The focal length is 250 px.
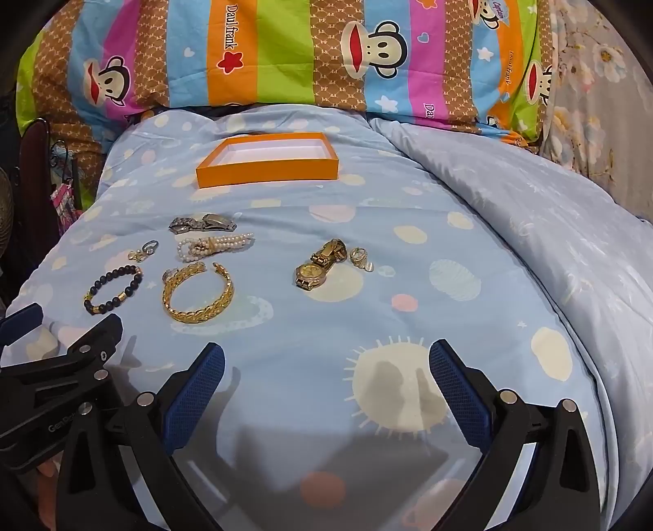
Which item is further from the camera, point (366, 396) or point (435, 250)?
point (435, 250)

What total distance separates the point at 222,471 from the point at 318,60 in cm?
75.2

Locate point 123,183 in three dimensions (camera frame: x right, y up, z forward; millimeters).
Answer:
(-436, 195, 384)

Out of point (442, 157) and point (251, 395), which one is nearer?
point (251, 395)

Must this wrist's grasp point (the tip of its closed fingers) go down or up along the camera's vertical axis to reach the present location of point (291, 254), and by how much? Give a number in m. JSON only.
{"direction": "up", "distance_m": 0.053}

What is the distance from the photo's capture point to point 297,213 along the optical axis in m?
0.251

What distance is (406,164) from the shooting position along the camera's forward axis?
0.409 meters

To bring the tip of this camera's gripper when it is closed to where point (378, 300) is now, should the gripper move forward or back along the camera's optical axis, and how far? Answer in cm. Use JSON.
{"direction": "forward", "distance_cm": 4.8}

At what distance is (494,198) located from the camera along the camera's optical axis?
0.263 metres

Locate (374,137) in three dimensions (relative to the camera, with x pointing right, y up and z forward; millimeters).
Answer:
(105, 310, 507)

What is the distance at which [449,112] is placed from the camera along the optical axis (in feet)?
1.948

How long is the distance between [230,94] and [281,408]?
68.8cm

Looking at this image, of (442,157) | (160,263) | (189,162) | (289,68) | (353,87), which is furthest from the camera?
(353,87)

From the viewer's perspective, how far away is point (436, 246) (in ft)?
0.752

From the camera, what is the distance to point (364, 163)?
40.3cm

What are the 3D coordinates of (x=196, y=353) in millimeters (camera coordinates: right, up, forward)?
(-83, -49, 139)

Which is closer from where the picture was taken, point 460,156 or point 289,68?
point 460,156

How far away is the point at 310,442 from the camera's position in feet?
0.347

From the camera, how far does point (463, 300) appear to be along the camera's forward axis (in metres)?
0.178

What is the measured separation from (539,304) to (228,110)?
77.9 cm

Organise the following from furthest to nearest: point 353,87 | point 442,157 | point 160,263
point 353,87, point 442,157, point 160,263

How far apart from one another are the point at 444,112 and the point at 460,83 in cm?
14.8

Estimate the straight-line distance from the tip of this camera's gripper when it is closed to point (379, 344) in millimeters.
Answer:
38

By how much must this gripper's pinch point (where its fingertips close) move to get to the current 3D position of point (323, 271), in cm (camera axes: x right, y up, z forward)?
(-0.4, 3.9, 6.5)

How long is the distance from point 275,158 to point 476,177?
345 millimetres

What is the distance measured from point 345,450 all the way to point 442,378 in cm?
5.9

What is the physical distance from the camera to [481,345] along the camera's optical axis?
0.484ft
